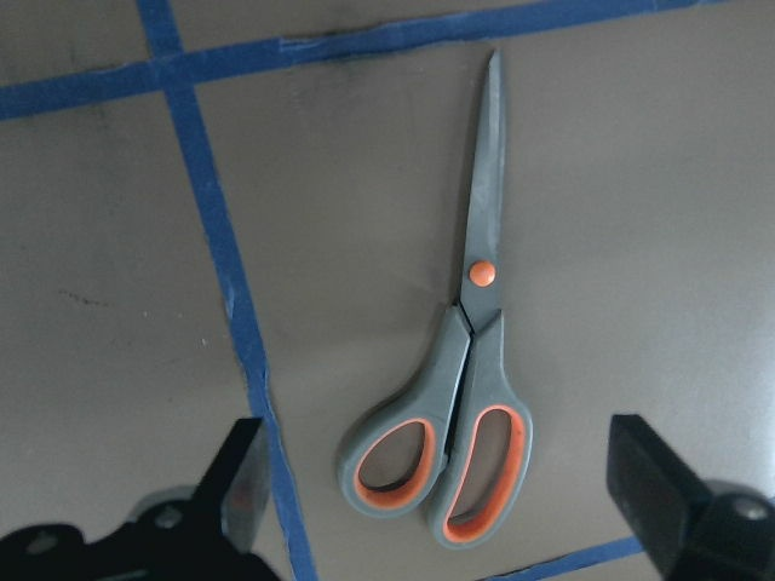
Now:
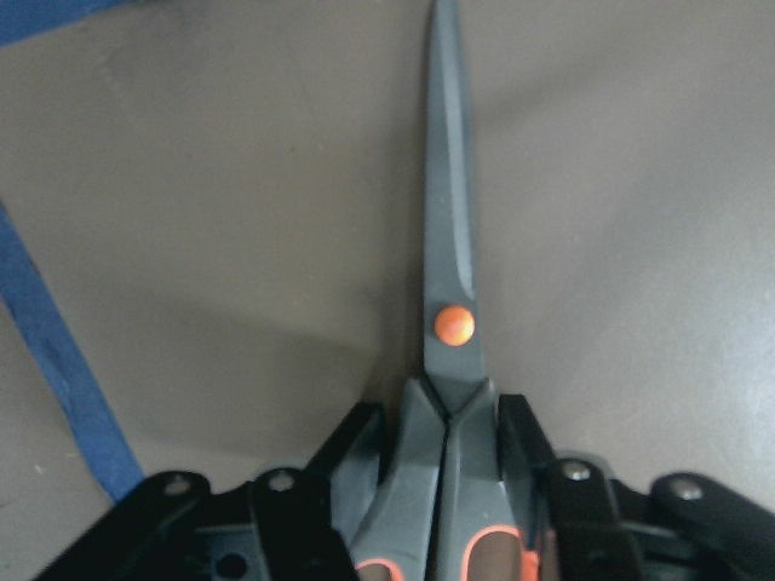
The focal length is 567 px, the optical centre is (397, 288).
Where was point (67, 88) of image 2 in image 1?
[271, 108]
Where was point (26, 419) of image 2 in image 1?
[203, 308]
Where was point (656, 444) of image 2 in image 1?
[594, 400]
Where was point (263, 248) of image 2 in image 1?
[369, 228]
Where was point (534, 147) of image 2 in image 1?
[553, 192]
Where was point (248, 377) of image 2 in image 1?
[343, 307]
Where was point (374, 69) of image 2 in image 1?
[461, 126]
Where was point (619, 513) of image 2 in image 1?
on the gripper
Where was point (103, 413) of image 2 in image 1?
[250, 313]
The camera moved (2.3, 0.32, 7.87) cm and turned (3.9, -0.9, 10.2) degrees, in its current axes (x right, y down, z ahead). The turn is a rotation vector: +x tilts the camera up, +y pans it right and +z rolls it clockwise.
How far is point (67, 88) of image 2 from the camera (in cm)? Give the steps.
Match in image 1: (271, 108)
Lens distortion: small
Corrected for the turn = (271, 108) rotated by (-3.9, 0.9, -10.2) degrees = (257, 174)
Parallax in x = 257 - 67 = 190 px
Pixels from centre = 257 - 397 = -140 px
Depth = (focal length * move right - pixels from centre * move ahead) / parallax = (567 * 2.3 - (-140) * 7.87) / 190 = (1304.1 - (-1101.8)) / 190 = 2405.9 / 190 = 12.7 cm
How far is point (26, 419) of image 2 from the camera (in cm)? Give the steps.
Match in image 1: (203, 308)
Lens distortion: small
Corrected for the turn = (203, 308) rotated by (-3.9, 0.9, -10.2) degrees = (222, 380)
Parallax in x = 222 - 26 = 196 px
Pixels from centre = 222 - 397 = -175 px
Depth = (focal length * move right - pixels from centre * move ahead) / parallax = (567 * 2.3 - (-175) * 7.87) / 196 = (1304.1 - (-1377.25)) / 196 = 2681.35 / 196 = 13.7 cm
